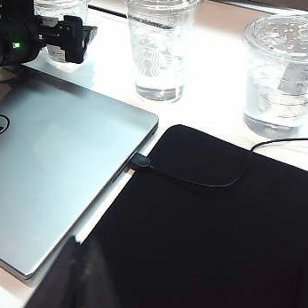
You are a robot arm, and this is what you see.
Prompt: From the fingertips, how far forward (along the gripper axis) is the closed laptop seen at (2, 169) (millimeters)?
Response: approximately 249 millimeters

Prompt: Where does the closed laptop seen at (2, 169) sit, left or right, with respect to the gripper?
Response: left

